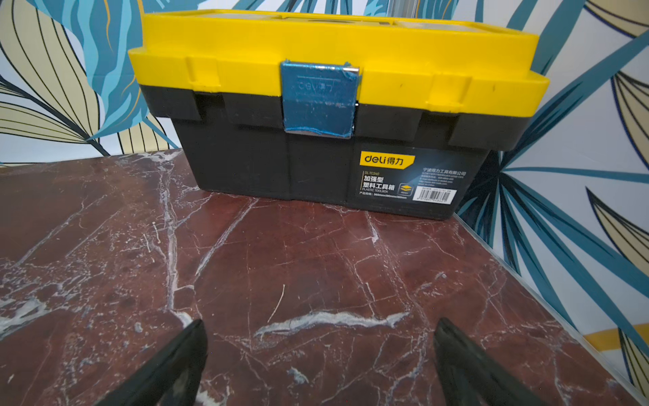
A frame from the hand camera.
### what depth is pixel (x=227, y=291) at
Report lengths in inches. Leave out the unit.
8.2

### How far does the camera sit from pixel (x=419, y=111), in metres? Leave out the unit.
0.195

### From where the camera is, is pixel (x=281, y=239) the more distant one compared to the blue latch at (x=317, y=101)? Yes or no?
Yes

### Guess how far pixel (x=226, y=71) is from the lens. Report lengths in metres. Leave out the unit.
0.199

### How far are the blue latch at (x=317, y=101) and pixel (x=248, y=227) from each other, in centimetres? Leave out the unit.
15.3

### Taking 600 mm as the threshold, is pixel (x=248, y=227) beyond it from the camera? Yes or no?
No

